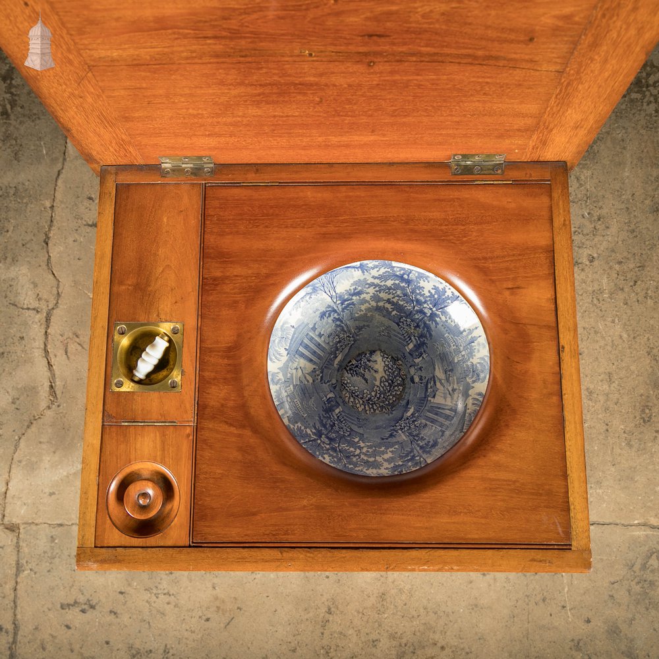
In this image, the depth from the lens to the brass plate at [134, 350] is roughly 1.007 meters.
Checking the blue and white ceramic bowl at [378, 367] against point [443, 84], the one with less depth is point [443, 84].
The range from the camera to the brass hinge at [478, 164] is 1.008 meters.
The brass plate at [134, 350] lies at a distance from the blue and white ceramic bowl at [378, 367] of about 0.332 meters.
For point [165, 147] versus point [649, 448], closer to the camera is point [165, 147].
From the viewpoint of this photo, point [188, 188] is 1.017 meters away.
